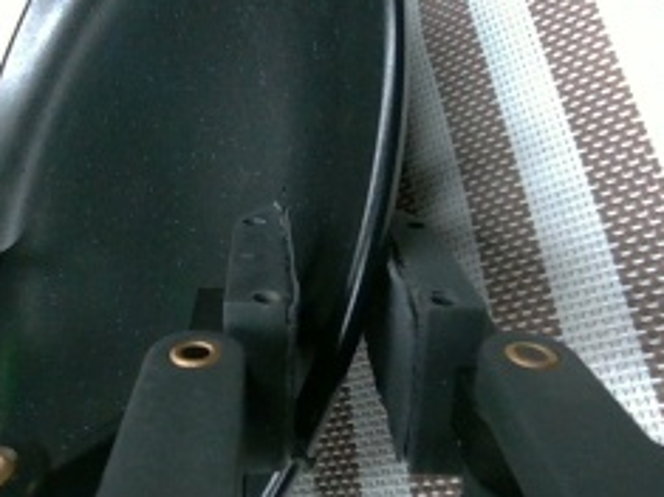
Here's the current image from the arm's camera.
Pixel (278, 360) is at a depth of 7 cm.
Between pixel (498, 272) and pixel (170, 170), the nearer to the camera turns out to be pixel (498, 272).
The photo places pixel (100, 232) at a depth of 19 cm.
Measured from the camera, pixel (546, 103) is 12 cm away.
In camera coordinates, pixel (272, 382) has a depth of 8 cm.
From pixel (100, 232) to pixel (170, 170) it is 4 cm.
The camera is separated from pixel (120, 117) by 20 cm.
